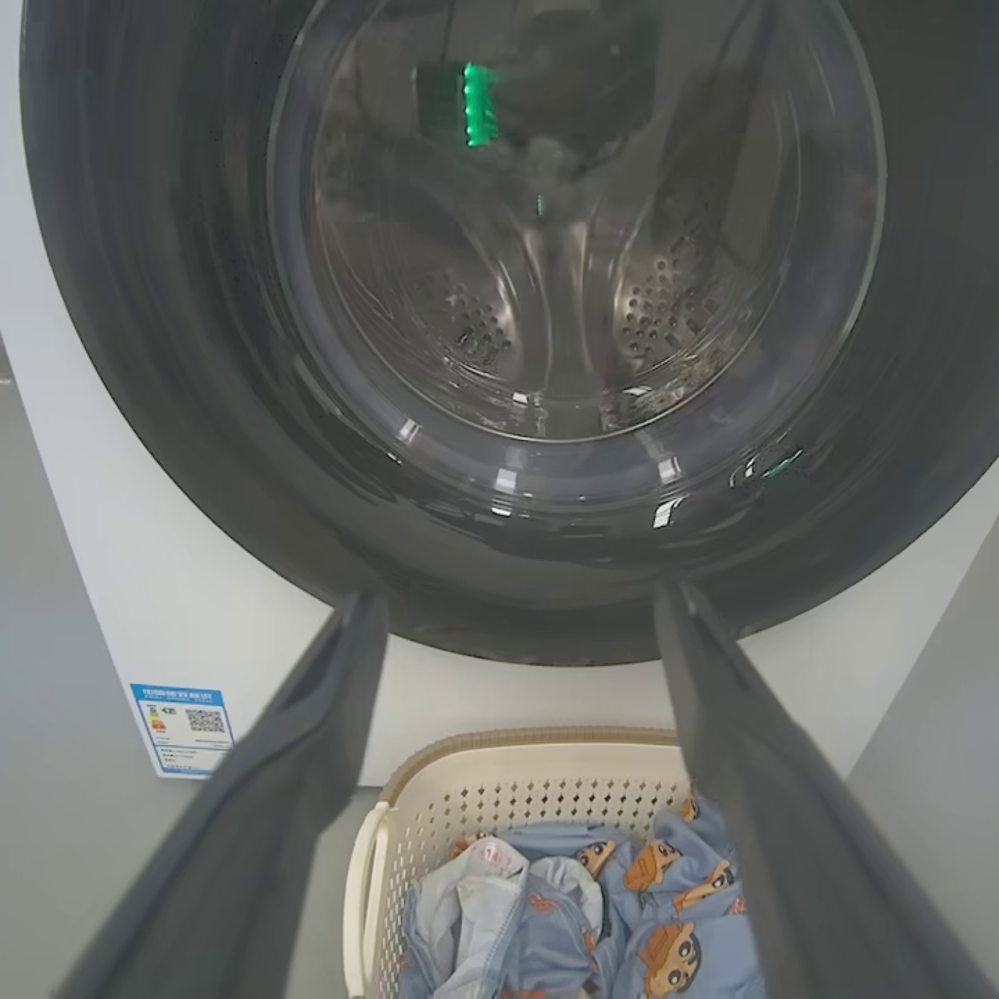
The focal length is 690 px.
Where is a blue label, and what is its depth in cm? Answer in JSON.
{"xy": [181, 722], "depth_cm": 50.3}
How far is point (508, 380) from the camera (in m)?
0.41
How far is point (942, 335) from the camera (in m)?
0.32
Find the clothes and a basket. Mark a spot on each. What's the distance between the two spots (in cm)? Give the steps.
Clothes: at (612, 901), depth ≈ 46.2 cm
Basket: at (516, 756), depth ≈ 48.5 cm
Offset across the image ≈ 11.1 cm
Depth offset = 48.5 - 46.2 = 2.3 cm
Distance = sqrt(offset across the image^2 + depth offset^2) = sqrt(11.1^2 + 2.3^2) = 11.3 cm
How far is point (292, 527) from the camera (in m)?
0.38
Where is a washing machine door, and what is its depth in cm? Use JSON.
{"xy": [987, 348], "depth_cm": 31.8}
